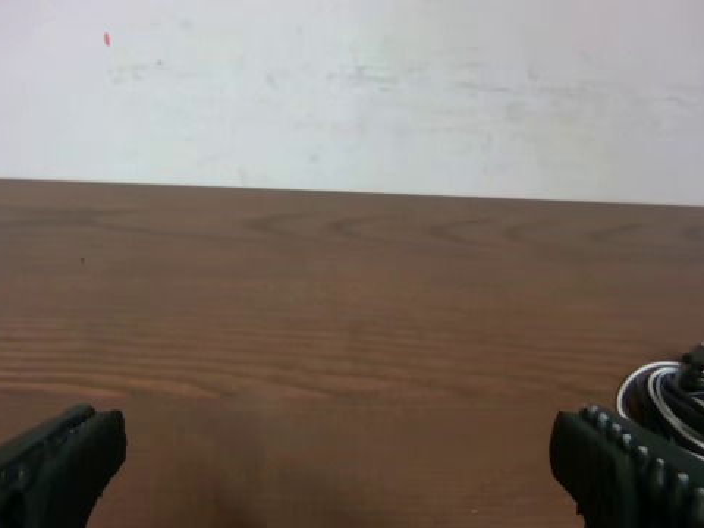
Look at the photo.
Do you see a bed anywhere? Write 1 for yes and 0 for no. 0
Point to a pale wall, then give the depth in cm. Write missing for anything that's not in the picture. column 338, row 74, 54.9 cm
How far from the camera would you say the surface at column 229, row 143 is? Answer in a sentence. Its depth is about 58.0 cm.
